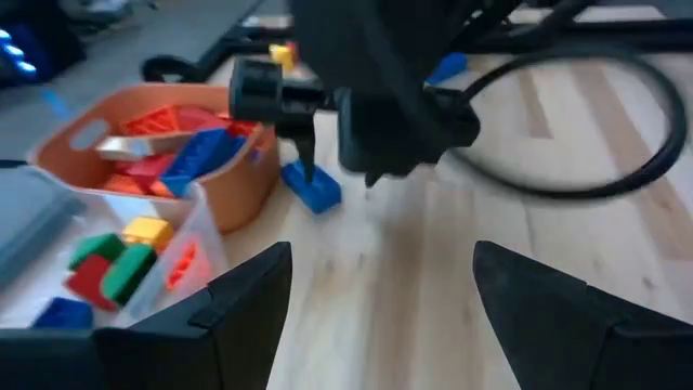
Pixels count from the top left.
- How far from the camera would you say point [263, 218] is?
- Approx. 34.2 centimetres.
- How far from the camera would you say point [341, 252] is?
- Approx. 30.5 centimetres.
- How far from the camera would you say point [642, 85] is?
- Approx. 45.0 centimetres.
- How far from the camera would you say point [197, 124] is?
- Approx. 36.6 centimetres.
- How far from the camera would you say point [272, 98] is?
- Approx. 22.5 centimetres.
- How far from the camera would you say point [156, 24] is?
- Approx. 379.5 centimetres.
